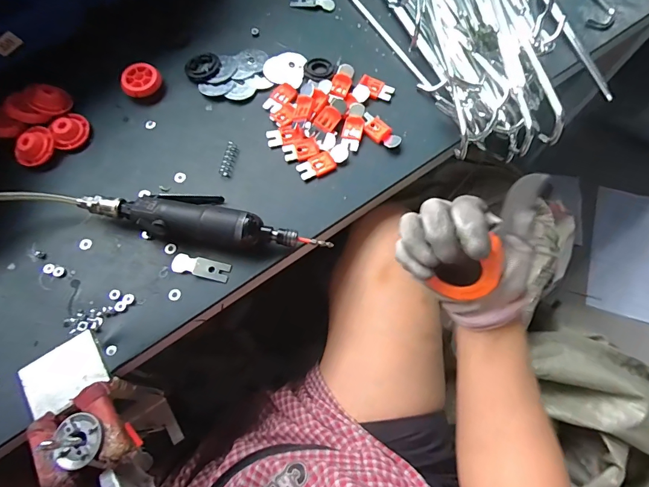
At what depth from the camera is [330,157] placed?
0.46m

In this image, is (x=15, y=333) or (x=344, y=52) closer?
(x=15, y=333)

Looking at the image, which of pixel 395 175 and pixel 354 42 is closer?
pixel 395 175

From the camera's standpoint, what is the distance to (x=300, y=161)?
0.47 metres

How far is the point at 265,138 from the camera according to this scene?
18.58 inches

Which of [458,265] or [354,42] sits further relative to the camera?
[354,42]

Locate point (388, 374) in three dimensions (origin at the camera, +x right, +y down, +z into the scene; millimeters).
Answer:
(76, 155, 456)

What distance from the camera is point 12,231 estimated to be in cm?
44.3

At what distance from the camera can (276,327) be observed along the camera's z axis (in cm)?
95.9

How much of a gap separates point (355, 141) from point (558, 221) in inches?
16.47

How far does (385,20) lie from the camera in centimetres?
53.7

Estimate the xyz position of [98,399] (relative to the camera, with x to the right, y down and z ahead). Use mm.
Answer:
(-206, 142, 353)

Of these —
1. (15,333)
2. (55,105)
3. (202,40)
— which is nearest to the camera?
(15,333)

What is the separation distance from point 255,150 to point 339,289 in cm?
20.6

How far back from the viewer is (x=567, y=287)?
102.3 cm

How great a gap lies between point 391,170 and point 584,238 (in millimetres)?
839

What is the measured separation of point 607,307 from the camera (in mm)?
952

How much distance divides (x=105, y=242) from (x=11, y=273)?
107 millimetres

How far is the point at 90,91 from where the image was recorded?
47.8 cm

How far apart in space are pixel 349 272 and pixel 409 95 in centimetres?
24.1

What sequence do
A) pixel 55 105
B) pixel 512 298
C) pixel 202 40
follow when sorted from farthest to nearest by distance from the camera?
pixel 202 40 > pixel 55 105 > pixel 512 298

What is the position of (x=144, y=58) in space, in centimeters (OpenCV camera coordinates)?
(-23.2, -23.9, 49.9)

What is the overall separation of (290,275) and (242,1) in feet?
1.97
